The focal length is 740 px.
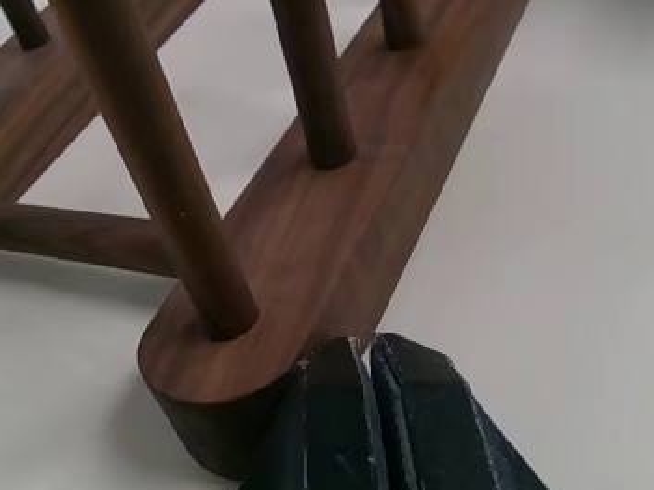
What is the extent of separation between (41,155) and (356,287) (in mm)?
112

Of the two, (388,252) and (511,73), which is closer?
(388,252)

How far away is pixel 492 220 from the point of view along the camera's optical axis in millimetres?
143

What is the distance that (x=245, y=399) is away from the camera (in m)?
0.093

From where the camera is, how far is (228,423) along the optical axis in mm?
96

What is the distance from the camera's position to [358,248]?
0.366 ft

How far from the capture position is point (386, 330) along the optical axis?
0.416 feet

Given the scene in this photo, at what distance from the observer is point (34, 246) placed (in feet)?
0.477

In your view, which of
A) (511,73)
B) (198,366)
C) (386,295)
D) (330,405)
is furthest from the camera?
(511,73)

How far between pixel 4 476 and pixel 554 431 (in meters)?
0.088

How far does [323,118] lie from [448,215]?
0.038 meters

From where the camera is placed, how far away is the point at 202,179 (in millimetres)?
91

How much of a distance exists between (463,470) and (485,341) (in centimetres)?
5.6

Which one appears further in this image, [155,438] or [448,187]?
[448,187]

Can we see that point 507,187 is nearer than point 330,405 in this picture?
No

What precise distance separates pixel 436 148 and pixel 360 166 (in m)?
0.024

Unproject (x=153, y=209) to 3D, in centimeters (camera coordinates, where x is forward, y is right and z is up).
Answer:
(9.0, -2.1, 0.4)

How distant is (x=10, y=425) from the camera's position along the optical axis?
125mm

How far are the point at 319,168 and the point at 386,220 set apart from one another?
0.015m

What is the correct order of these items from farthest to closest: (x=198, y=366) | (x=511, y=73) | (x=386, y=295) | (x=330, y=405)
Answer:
(x=511, y=73) > (x=386, y=295) > (x=198, y=366) > (x=330, y=405)

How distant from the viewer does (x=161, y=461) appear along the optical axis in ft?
0.372

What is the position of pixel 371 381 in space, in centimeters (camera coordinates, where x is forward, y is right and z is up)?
(8.8, 0.5, -1.6)

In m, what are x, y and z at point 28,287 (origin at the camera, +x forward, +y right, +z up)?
(0.154, -0.064, -0.009)
